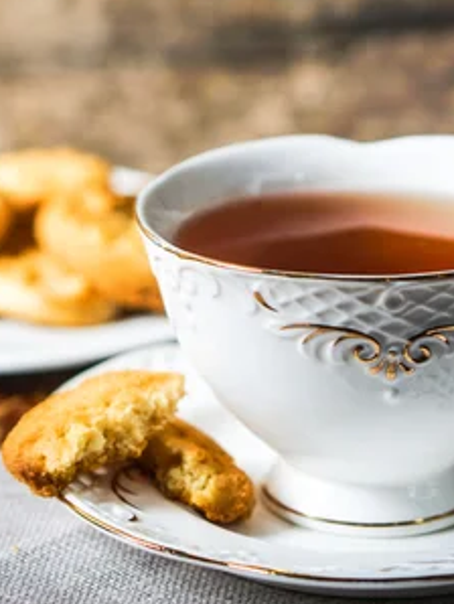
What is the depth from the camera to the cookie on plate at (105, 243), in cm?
60.3
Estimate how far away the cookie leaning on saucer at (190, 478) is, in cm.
45.2
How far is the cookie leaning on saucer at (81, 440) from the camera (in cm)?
45.2
